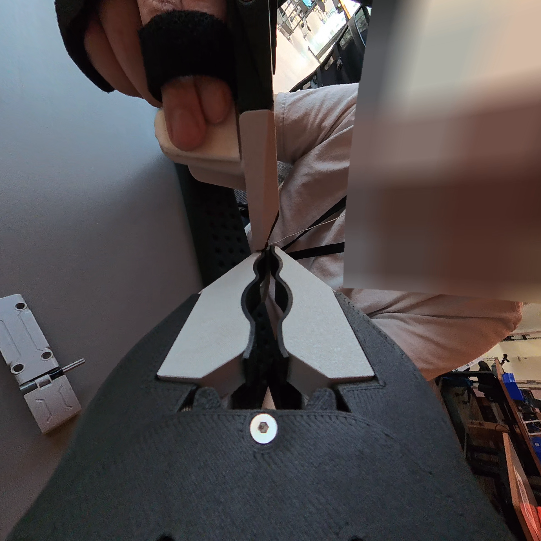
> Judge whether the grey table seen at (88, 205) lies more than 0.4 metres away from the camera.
No
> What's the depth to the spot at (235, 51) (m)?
Approximately 0.092 metres.
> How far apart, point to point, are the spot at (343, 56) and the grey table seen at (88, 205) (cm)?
187.0 centimetres or so.
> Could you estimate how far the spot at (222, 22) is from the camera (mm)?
Its depth is about 91 millimetres.
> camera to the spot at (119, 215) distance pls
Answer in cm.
That's 27.6 centimetres.
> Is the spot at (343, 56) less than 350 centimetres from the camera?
Yes
